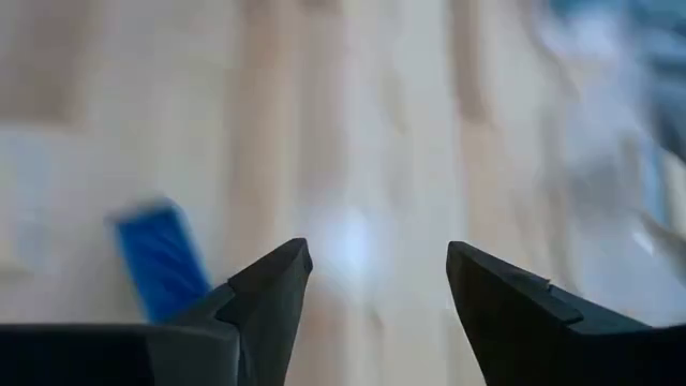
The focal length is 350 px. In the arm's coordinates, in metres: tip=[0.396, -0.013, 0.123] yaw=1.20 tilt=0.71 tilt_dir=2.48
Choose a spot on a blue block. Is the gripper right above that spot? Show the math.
Blue block: at (160, 257)
Spot straight below the gripper: (320, 285)
Offset right in the picture ≈ -0.091 m
Offset up in the picture ≈ 0.011 m
Picture right, in the arm's axes = (cos(yaw), sin(yaw)) = (cos(1.20), sin(1.20)) = (0.362, 0.932)
Picture up, in the arm's axes = (-sin(yaw), cos(yaw)) = (-0.932, 0.362)
Move = offset right × picture right + offset up × picture up = -0.091 × (0.362, 0.932) + 0.011 × (-0.932, 0.362) = (-0.043, -0.081) m
New position = tip + move = (0.396, -0.013) + (-0.043, -0.081) = (0.353, -0.094) m
Distance to move = √((-0.043)² + (-0.081)²) = 0.092 m
Lined up (within 0.02 m)? 0.092 ≥ 0.02, so no
